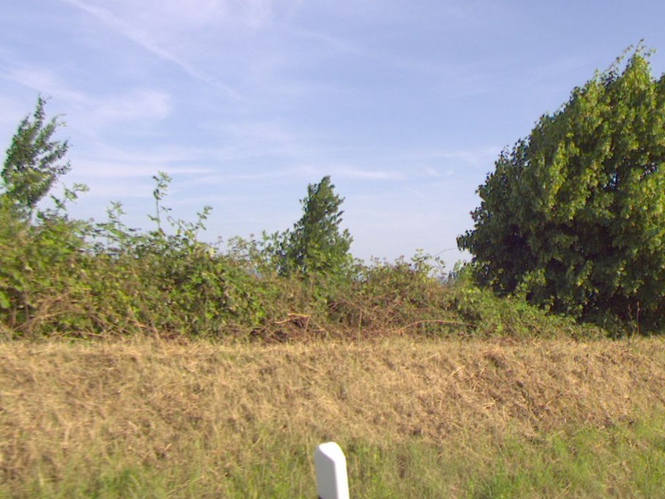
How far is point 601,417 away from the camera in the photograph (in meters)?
5.80

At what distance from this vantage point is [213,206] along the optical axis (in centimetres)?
818

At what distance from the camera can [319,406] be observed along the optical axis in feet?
15.0

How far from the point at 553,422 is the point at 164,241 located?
174 inches

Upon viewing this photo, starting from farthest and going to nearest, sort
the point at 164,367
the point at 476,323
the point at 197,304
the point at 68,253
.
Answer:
the point at 476,323 → the point at 197,304 → the point at 68,253 → the point at 164,367

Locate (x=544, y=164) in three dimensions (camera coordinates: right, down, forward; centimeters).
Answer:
(366, -140, 1266)

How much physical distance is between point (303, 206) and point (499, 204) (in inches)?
568

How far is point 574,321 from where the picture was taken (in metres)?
12.2

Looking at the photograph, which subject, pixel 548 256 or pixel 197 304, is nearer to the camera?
pixel 197 304

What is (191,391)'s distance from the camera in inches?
171

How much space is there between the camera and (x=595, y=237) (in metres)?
12.9

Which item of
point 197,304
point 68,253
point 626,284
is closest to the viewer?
point 68,253

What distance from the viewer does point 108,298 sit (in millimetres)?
6564

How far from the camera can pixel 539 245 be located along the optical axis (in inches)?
494

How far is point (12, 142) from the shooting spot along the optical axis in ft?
84.0

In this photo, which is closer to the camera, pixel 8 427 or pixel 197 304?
pixel 8 427

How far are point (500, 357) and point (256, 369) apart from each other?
2.29m

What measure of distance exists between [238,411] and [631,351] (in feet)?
15.7

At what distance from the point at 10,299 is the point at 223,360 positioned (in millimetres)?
2326

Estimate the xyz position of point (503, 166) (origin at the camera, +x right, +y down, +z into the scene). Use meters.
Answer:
(3.38, -1.57, 14.59)

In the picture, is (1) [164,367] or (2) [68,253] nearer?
(1) [164,367]

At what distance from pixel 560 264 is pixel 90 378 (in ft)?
33.3

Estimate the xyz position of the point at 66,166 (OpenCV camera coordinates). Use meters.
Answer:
(-8.97, -2.66, 26.50)
